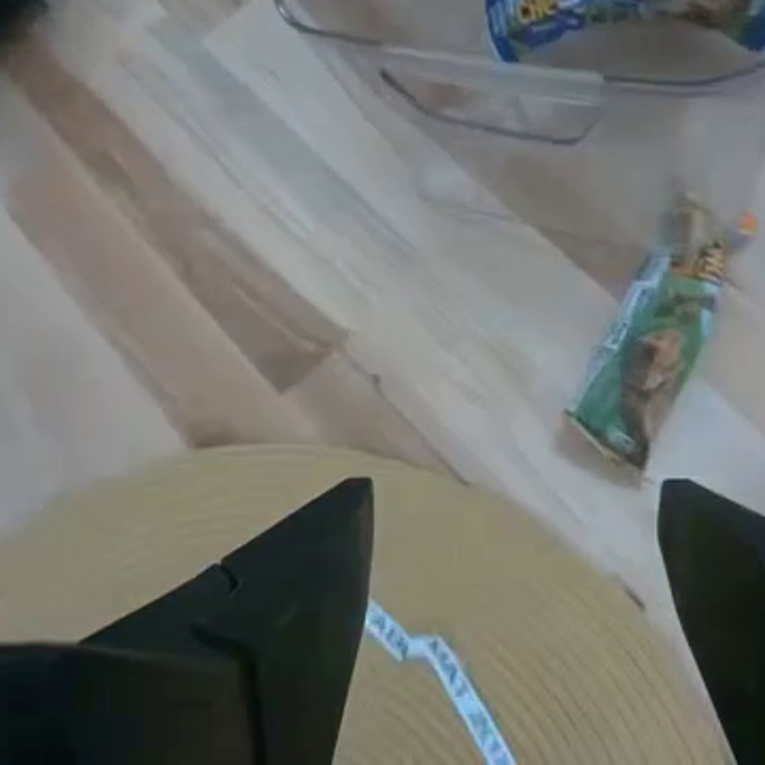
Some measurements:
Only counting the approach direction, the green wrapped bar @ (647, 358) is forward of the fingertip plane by 16.1 centimeters.
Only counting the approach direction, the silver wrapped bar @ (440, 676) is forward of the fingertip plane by 10.7 centimeters.
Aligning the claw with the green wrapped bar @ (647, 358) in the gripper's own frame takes 6.4 centimeters to the right and 2.8 centimeters down.
